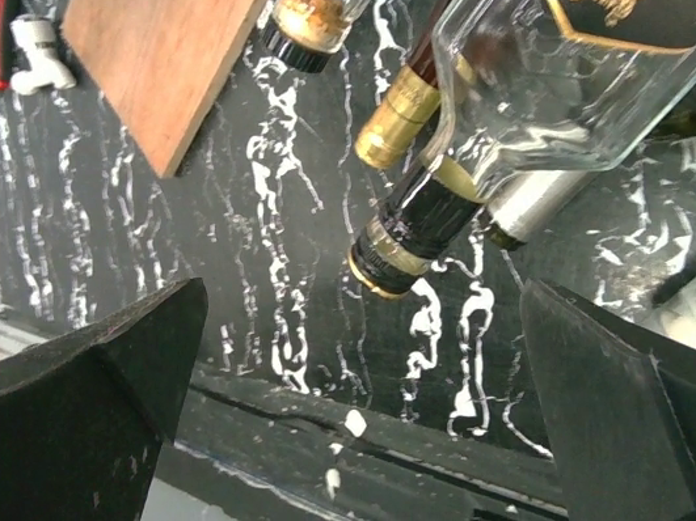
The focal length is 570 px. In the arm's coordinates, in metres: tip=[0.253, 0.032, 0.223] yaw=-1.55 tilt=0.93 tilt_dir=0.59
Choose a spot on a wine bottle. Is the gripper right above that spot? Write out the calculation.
Wine bottle: pixel (566, 64)
Going straight down, the gripper lands at: (553, 217)
Gap right in the image: about 0.040 m
Gap up in the image: about 0.058 m
Image right, in the arm's axes = (cos(yaw), sin(yaw)) = (cos(-1.55), sin(-1.55)) = (0.021, -1.000)
Image up, in the arm's axes = (-sin(yaw), cos(yaw)) = (1.000, 0.021)
Move = gap right * image right + gap up * image up = 0.040 * (0.021, -1.000) + 0.058 * (1.000, 0.021) = (0.059, -0.039) m
Goal = tip + move = (0.253, 0.032) + (0.059, -0.039) = (0.312, -0.007) m
Length of the move = sqrt(0.059^2 + (-0.039)^2) = 0.071 m
Lined up (within 0.02 m)? 0.071 >= 0.02, so no
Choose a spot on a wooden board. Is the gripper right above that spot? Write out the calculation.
Wooden board: pixel (157, 24)
Going straight down, the gripper lands at: (553, 217)
Gap right in the image: about -0.363 m
Gap up in the image: about 0.140 m
Image right, in the arm's axes = (cos(yaw), sin(yaw)) = (cos(-1.55), sin(-1.55)) = (0.021, -1.000)
Image up, in the arm's axes = (-sin(yaw), cos(yaw)) = (1.000, 0.021)
Move = gap right * image right + gap up * image up = -0.363 * (0.021, -1.000) + 0.140 * (1.000, 0.021) = (0.132, 0.366) m
Goal = tip + move = (0.253, 0.032) + (0.132, 0.366) = (0.385, 0.398) m
Length of the move = sqrt(0.132^2 + 0.366^2) = 0.389 m
Lined up (within 0.02 m)? 0.389 >= 0.02, so no
